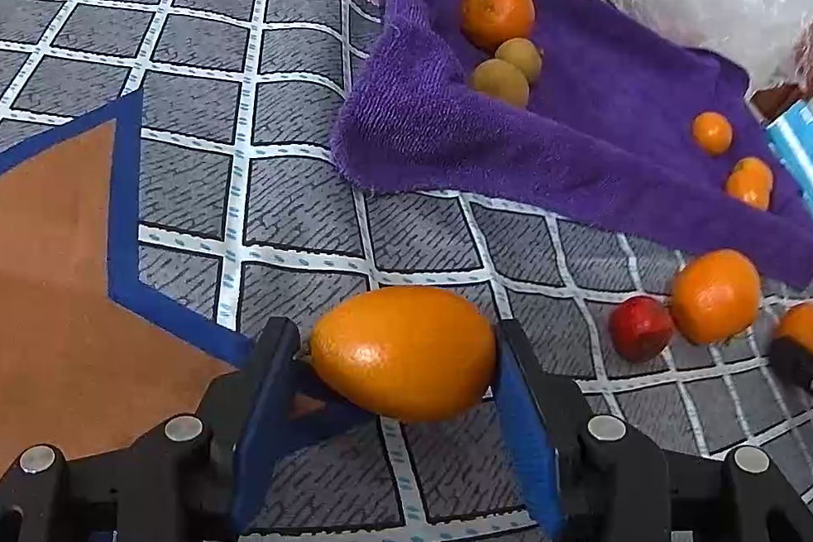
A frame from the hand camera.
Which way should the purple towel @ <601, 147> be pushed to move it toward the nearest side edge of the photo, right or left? right
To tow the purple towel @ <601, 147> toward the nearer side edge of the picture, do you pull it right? yes
